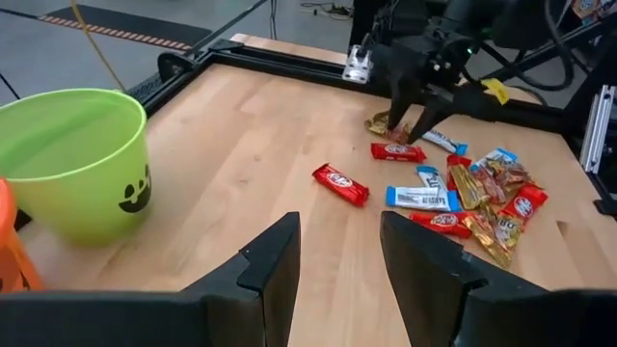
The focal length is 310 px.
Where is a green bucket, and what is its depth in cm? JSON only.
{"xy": [71, 158], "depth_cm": 36.2}
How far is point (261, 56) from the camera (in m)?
0.688
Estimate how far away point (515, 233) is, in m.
0.388
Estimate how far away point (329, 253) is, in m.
0.356
